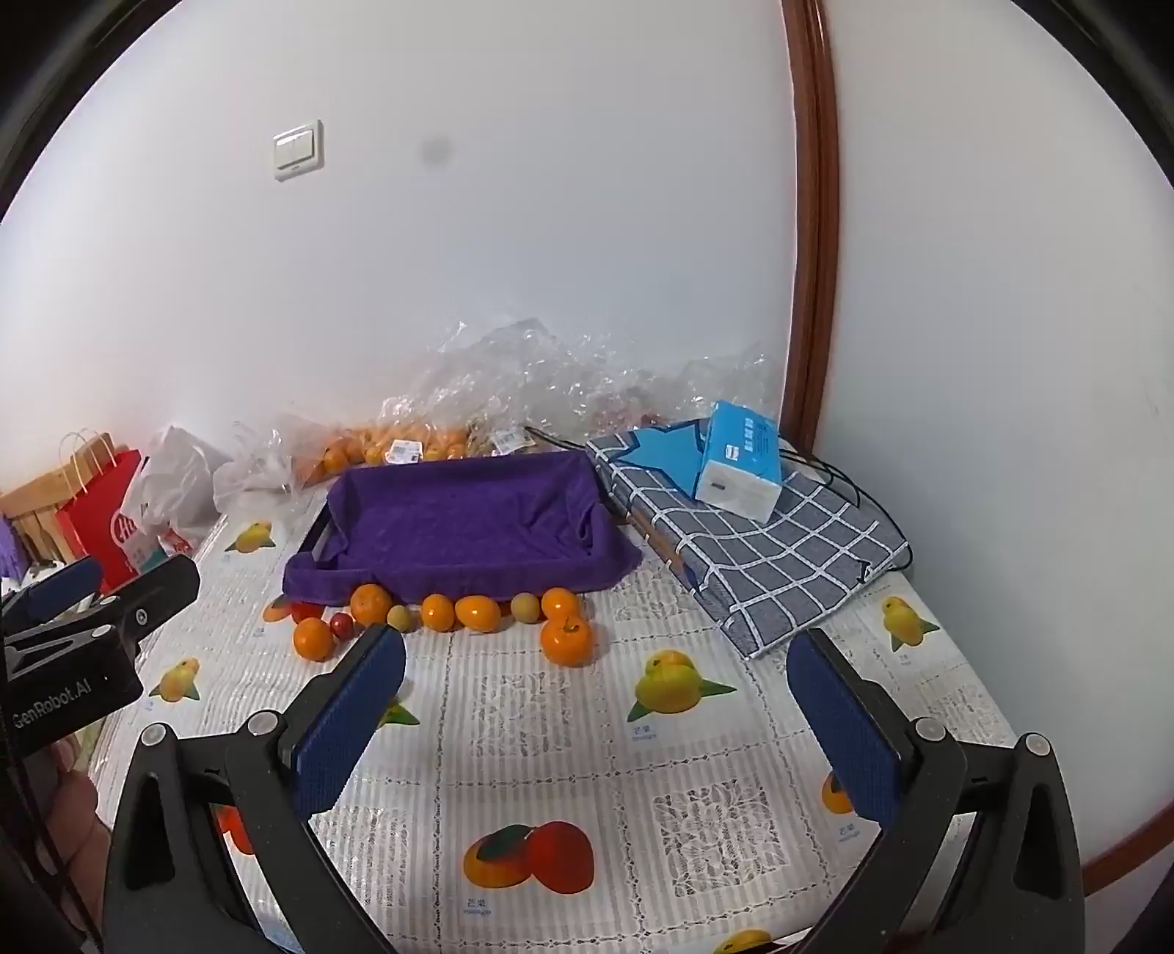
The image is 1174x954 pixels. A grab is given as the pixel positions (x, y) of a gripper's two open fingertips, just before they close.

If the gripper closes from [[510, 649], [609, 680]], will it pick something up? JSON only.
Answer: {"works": false, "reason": "slips"}

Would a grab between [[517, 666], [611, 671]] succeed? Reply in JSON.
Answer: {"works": false, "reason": "slips"}

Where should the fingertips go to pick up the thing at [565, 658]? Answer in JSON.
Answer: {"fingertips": [[519, 663], [613, 630]]}

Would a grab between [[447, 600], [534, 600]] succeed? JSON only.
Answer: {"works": false, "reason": "finger_hits_object"}

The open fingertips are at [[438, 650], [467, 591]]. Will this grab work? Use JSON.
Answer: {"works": false, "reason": "blocked"}

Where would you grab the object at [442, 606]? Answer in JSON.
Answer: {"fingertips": [[417, 619], [510, 623]]}

